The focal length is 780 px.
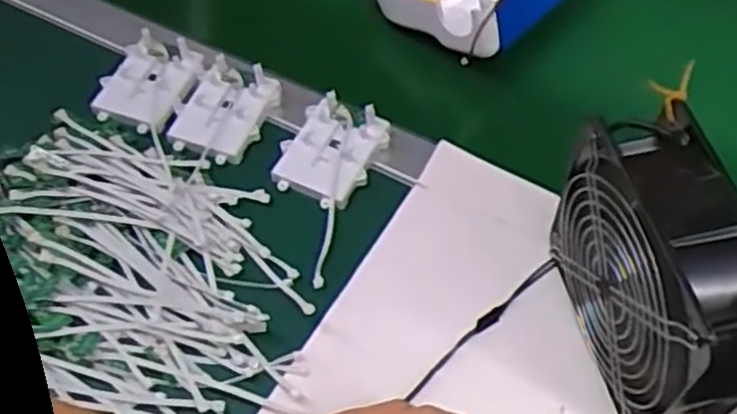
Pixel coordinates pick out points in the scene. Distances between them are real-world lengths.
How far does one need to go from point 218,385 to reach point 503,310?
0.627 ft

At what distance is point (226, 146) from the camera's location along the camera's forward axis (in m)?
0.58

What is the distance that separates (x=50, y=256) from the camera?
20.64 inches

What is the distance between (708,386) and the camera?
1.396 ft

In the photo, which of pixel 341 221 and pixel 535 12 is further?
pixel 535 12

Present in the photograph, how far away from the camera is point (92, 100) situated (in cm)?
60.3

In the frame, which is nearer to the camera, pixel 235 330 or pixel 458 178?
pixel 235 330

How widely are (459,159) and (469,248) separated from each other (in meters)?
0.07

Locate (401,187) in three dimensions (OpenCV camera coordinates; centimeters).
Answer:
(2.5, -1.4, 57.7)

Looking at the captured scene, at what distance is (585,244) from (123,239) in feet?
1.00

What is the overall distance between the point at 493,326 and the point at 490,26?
0.23 metres

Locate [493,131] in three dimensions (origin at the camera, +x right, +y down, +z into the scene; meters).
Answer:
(0.113, -0.068, 0.704)

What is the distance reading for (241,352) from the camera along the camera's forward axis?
491mm

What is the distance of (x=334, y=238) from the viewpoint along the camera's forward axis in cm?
54.1

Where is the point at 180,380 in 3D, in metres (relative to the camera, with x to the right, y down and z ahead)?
(-0.116, 0.107, 0.481)

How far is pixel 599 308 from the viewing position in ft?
1.51

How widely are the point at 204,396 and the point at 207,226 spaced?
0.12m

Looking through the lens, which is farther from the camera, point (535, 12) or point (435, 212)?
point (535, 12)

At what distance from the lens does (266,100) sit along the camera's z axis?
608mm

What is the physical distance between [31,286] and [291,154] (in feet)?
0.66

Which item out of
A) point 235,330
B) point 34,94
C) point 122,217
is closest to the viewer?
point 235,330

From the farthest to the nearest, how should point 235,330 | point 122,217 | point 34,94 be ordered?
point 34,94
point 122,217
point 235,330

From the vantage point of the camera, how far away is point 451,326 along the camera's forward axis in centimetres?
51.2
